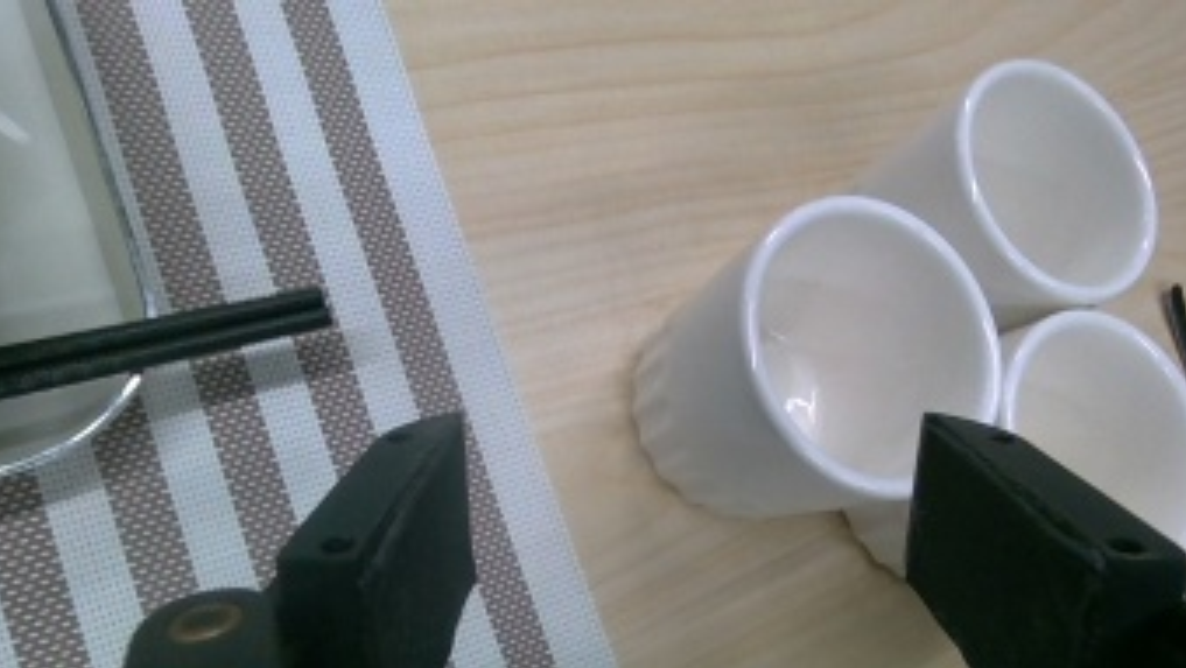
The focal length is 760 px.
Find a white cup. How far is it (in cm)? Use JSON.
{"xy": [1019, 173], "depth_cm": 21.1}
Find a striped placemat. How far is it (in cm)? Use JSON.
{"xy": [264, 134], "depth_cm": 18.8}
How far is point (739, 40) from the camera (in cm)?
24.6
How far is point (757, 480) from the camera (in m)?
0.16
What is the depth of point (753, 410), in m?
0.14
